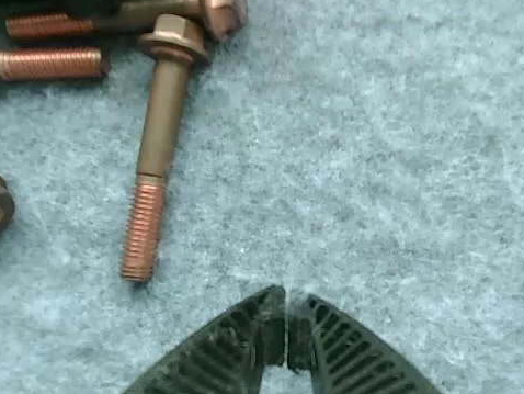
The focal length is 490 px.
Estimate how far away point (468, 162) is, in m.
0.14
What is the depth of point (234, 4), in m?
0.14
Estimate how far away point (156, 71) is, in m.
0.14
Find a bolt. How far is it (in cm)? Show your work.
Position in the image: (174, 44)
Edge pixels: (158, 239), (177, 16)
Apparent size = √((177 − 158)² + (239 − 16)²) = 224 px
Physical size ≈ 6.3 cm
Distance from the camera = focal length × physical size ÷ apparent size = 490 × 6.3 ÷ 224 = 13.8 cm
